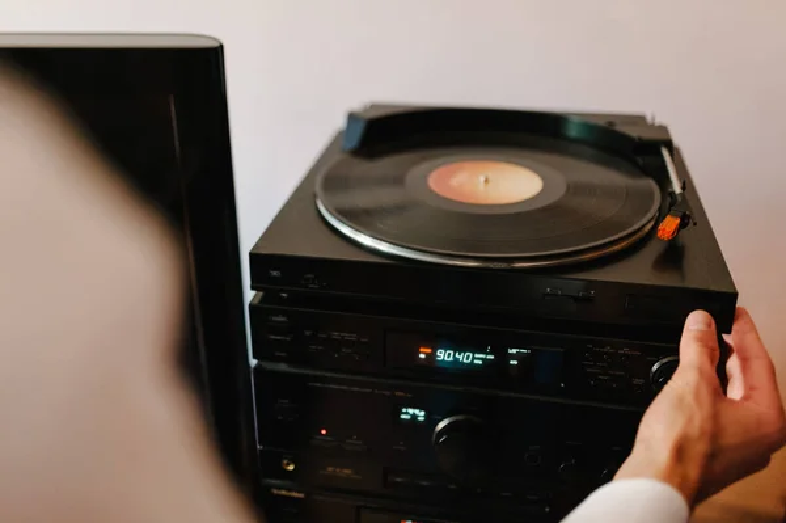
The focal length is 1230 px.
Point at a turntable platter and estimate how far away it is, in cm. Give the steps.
Pixel: (491, 202)
Edge pixels: (318, 199), (659, 205)
Span in the image = sqrt((659 - 318)^2 + (205 - 199)^2) = 341 px
True span: about 30.7 cm
Depth = focal length * true span / span in the image = 1230 * 30.7 / 341 = 110.7 cm
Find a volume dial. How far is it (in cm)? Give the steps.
Pixel: (463, 448)
Edge pixels: (451, 417), (477, 485)
Span in the image = sqrt((477 - 451)^2 + (485 - 417)^2) = 73 px
True span: about 6.4 cm
Depth = focal length * true span / span in the image = 1230 * 6.4 / 73 = 107.8 cm
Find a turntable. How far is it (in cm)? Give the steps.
Pixel: (502, 216)
Edge pixels: (286, 205), (714, 236)
Span in the image = sqrt((714 - 286)^2 + (236 - 205)^2) = 429 px
True span: about 37.7 cm
Depth = focal length * true span / span in the image = 1230 * 37.7 / 429 = 108.1 cm
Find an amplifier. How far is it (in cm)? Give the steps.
Pixel: (463, 349)
Edge pixels: (250, 321), (671, 372)
Span in the image = sqrt((671 - 250)^2 + (372 - 321)^2) = 424 px
True span: about 36.4 cm
Depth = focal length * true span / span in the image = 1230 * 36.4 / 424 = 105.6 cm
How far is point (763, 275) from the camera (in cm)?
141.4
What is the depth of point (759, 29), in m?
1.29
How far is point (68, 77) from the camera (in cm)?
98.3
